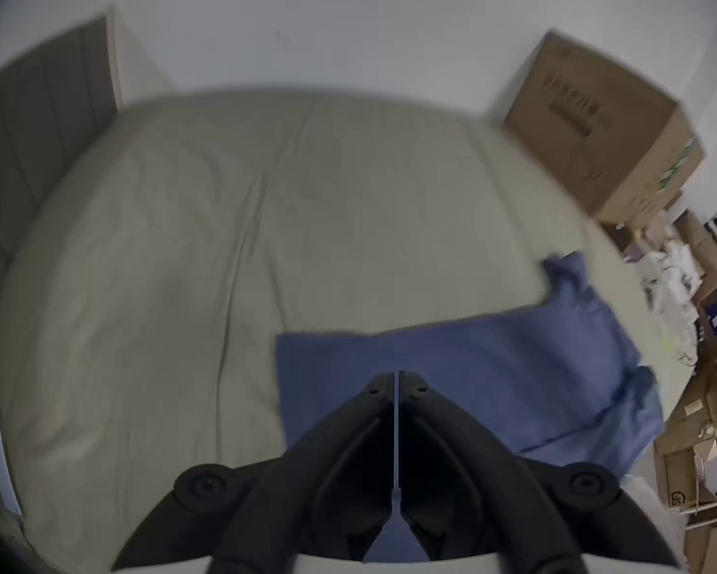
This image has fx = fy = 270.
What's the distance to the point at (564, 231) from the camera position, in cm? Around 46.2 cm.
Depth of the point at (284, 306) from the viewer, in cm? Around 28.9 cm.
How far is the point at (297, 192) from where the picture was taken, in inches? Around 14.5 in.
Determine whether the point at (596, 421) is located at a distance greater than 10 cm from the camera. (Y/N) Y.
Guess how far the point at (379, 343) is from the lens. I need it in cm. Around 28.3 cm.
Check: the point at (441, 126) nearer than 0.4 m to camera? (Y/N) N.
